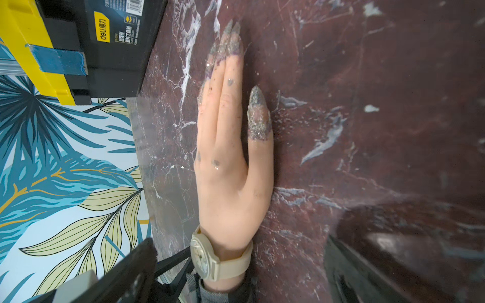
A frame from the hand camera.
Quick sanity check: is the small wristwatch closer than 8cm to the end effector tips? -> Yep
